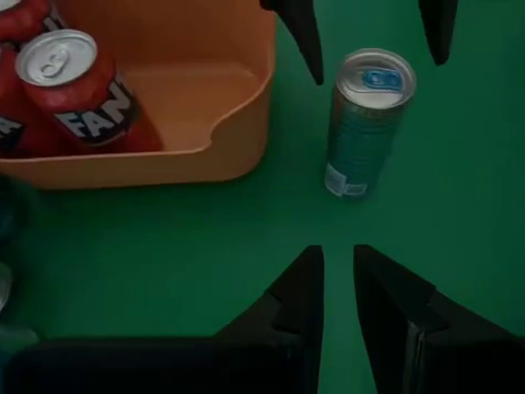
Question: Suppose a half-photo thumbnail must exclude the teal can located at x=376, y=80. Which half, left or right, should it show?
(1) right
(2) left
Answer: 2

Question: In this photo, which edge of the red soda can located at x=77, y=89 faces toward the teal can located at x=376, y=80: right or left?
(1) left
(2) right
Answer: 2

